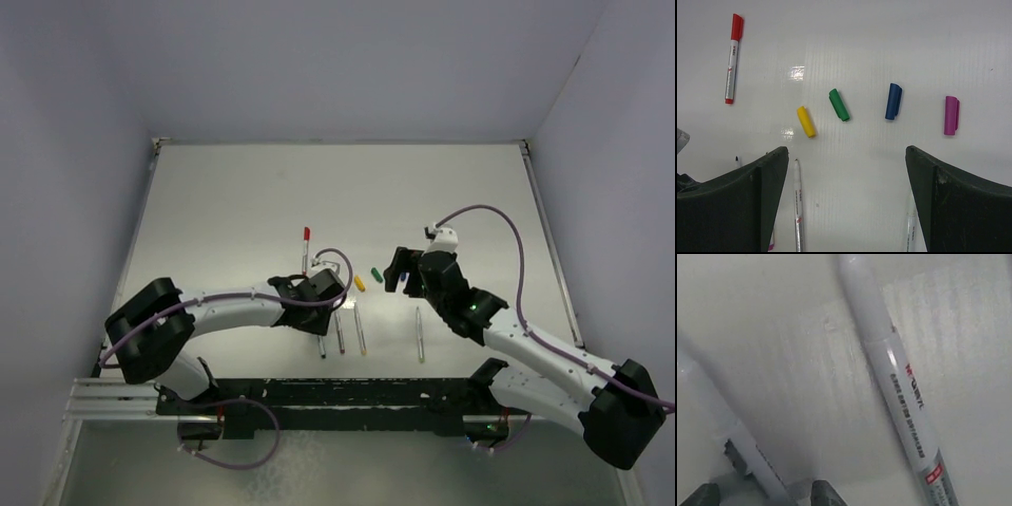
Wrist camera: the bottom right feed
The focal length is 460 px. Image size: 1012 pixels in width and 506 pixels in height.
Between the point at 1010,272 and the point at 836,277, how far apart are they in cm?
5.0

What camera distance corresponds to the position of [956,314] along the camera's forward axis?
13.9 cm

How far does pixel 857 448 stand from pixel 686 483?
0.056 m

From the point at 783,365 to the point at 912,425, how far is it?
0.140ft

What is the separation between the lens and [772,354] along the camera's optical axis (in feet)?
0.429

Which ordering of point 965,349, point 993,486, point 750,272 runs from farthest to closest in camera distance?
point 993,486, point 965,349, point 750,272

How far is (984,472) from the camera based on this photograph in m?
0.163

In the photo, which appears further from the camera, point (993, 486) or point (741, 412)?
point (993, 486)

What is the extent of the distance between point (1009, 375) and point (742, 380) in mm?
83

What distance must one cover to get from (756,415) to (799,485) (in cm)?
2.9

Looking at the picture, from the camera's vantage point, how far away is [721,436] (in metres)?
0.137

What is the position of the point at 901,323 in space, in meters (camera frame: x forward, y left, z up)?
(0.136, -0.016, 0.016)

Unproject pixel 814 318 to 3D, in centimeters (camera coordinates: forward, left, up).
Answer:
(13.0, 0.8, 1.7)

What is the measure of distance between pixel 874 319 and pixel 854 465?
50 mm

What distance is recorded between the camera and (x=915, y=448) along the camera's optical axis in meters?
0.144

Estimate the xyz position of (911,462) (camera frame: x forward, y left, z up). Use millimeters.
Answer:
(149, -21, -27)

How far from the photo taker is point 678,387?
0.128m

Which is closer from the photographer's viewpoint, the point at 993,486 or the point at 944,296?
the point at 944,296

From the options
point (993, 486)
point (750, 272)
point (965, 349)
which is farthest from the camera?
point (993, 486)

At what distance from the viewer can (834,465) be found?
5.86 inches

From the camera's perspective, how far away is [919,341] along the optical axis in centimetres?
13.9

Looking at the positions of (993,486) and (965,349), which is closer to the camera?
(965,349)

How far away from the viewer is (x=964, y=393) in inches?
5.86
